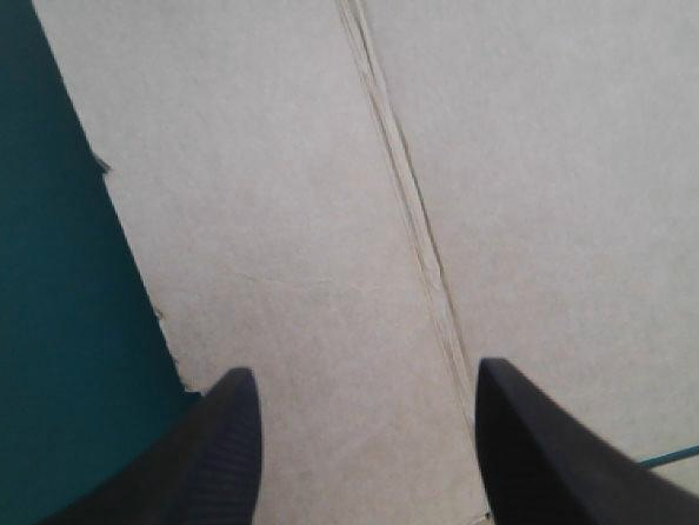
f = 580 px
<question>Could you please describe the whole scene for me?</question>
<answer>A pale, greyish-beige sheet that looks like cardboard fills most of the view, with a creased fold line running down it and a rough left edge. A dark teal surface shows along the left side, with a bit more teal at the lower right. Two black gripper fingers reach in from the bottom of the picture.</answer>
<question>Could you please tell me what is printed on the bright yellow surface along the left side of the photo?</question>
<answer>That surface is plain dark teal, not yellow.</answer>
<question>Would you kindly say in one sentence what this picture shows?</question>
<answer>It shows two black gripper fingers over a pale, creased sheet that looks like cardboard, with a dark teal surface beside it.</answer>
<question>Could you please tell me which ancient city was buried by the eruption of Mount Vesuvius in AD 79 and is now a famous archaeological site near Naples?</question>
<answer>Pompeii</answer>
<question>Please report the distance between the lens and the point at (250,224).</question>
<answer>22.4 centimeters</answer>
<question>side-to-side offset of the point at (250,224) from fingertips</question>
<answer>4.4 centimeters to the left</answer>
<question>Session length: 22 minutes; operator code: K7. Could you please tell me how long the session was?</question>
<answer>The session was 22 minutes long.</answer>
<question>How far up or down in the gripper frame must the TCP shift to be aligned with the point at (250,224)?</question>
<answer>0.3 centimeters up</answer>
